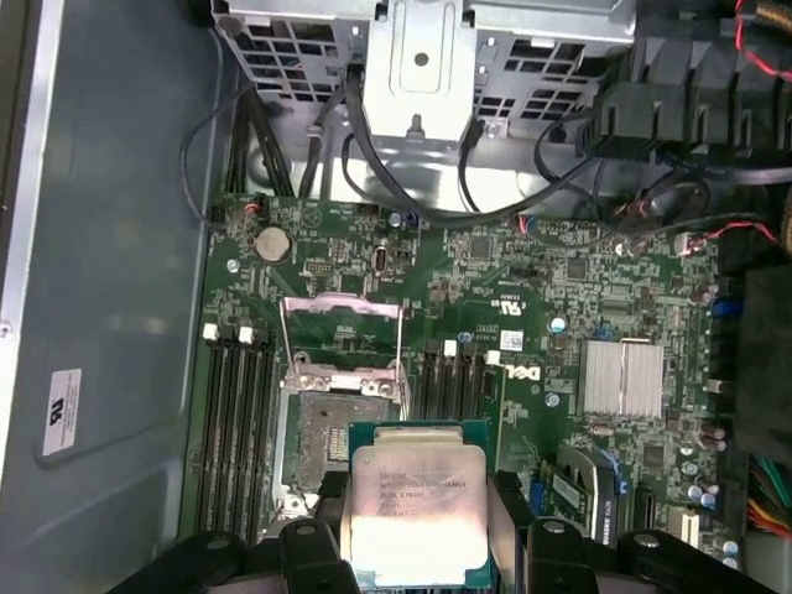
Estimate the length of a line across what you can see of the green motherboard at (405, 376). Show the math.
True size: about 30.1 cm
Edge pixels: (194, 366), (706, 391)
Size in pixels = sqrt((706 - 194)^2 + (391 - 366)^2) = 513 px
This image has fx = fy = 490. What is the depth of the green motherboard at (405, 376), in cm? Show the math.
Depth = focal length * true size / size in pixels = 490 * 30.1 / 513 = 28.8 cm
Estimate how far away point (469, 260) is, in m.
0.292
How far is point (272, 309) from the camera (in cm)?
29.1
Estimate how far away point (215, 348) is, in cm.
28.4
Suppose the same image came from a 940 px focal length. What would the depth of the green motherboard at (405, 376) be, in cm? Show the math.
Depth = focal length * true size / size in pixels = 940 * 30.1 / 513 = 55.2 cm
